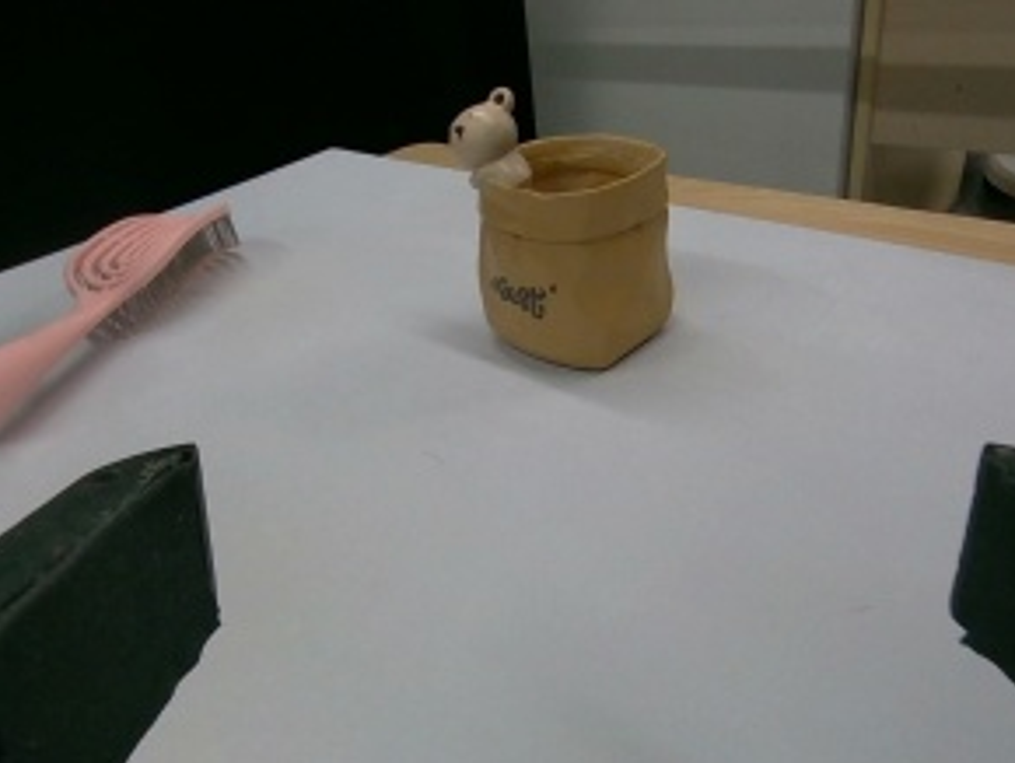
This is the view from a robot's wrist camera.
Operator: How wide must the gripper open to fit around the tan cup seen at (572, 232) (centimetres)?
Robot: 7.6 cm.
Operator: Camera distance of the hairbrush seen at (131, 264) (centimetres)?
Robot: 42.3 cm.
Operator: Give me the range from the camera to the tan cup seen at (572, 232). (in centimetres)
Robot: 28.3 cm.
